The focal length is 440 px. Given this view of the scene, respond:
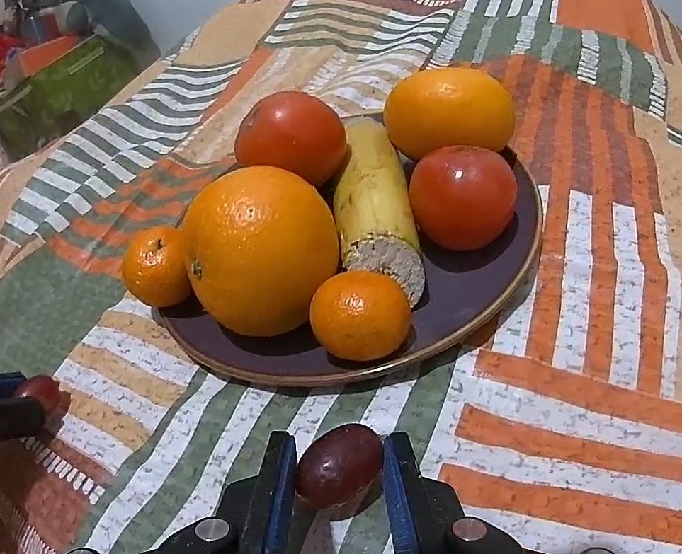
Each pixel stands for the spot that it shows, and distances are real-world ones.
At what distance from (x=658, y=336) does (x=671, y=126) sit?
26.4 cm

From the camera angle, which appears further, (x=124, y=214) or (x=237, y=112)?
(x=237, y=112)

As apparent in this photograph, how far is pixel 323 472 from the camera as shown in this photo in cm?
10.7

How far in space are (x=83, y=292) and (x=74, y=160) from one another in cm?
18.2

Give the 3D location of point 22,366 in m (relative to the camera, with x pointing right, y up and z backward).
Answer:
(-0.187, -0.045, -0.203)

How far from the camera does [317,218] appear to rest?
15.7 centimetres

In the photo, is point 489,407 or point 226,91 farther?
point 226,91

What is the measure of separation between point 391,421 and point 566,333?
7.7 cm

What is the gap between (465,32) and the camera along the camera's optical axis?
377mm

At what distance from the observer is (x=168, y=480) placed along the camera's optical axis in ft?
0.46

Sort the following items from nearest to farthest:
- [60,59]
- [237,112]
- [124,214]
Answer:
[124,214]
[237,112]
[60,59]

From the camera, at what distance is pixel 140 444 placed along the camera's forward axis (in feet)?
0.50

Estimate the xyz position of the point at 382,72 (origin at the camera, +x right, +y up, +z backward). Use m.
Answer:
(0.034, 0.172, -0.337)

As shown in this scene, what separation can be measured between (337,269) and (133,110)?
0.36 meters

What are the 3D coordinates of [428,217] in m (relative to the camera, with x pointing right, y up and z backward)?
(0.035, 0.025, -0.175)

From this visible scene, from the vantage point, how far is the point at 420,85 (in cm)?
19.4

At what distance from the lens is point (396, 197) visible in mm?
179

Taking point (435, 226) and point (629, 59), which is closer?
point (435, 226)

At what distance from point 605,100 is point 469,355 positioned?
0.29 m

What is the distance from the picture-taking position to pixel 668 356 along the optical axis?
0.451ft

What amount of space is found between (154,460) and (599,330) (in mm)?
181

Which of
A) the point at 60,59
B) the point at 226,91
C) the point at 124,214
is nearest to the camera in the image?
the point at 124,214

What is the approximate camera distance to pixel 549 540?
9.9cm
